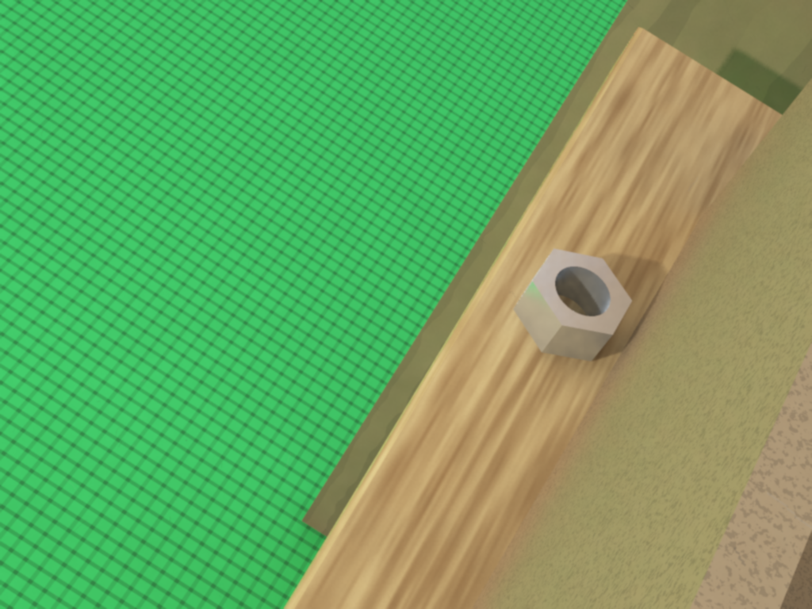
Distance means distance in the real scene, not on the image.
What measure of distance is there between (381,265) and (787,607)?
33.53 inches

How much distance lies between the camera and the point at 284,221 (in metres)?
1.299

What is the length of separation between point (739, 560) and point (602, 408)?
0.842 ft

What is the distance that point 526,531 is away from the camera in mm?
437

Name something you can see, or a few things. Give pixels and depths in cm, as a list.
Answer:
- nut [584,289]: 52.1 cm

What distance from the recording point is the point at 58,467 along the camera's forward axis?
1.094 meters

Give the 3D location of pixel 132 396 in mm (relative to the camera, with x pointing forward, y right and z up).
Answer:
(1149, -209, -71)

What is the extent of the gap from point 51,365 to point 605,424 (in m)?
0.785

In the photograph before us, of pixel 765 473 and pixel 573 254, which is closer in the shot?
pixel 765 473

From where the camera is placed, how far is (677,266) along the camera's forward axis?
20.91 inches

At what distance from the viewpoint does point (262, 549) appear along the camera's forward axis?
111.3cm

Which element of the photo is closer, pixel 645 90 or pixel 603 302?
pixel 603 302

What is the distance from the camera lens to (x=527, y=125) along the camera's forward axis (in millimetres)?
1474

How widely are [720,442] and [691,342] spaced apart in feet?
0.384

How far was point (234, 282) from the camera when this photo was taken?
1.243 m

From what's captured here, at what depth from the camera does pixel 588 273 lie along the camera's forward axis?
1.691 feet

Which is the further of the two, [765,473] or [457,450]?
[457,450]

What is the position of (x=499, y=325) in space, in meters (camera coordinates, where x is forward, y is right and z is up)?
(0.509, 0.032, -0.007)
